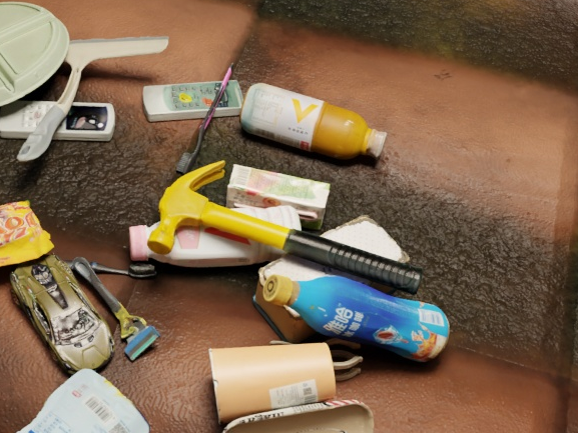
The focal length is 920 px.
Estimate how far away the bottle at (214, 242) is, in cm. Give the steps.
Opposite edges: (130, 254), (299, 226)
Actual span ≈ 20.0 cm
Span in the image = √((299 − 130)² + (254 − 226)²) = 171 px
Depth = focal length × actual span / span in the image = 920 × 20.0 / 171 = 107.6 cm
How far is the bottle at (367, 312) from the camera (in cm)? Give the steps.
Opposite edges: (263, 286), (448, 338)
Actual span ≈ 20.4 cm
Span in the image = √((448 − 263)² + (338 − 286)²) = 192 px
Depth = focal length × actual span / span in the image = 920 × 20.4 / 192 = 97.8 cm
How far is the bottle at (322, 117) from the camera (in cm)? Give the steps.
Opposite edges: (242, 104), (383, 146)
Actual span ≈ 19.1 cm
Span in the image = √((383 − 242)² + (146 − 104)²) = 147 px
Depth = focal length × actual span / span in the image = 920 × 19.1 / 147 = 119.5 cm
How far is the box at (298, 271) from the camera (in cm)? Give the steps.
Opposite edges: (265, 319), (382, 227)
Actual span ≈ 17.1 cm
Span in the image = √((382 − 265)² + (319 − 227)²) = 149 px
Depth = focal length × actual span / span in the image = 920 × 17.1 / 149 = 105.6 cm
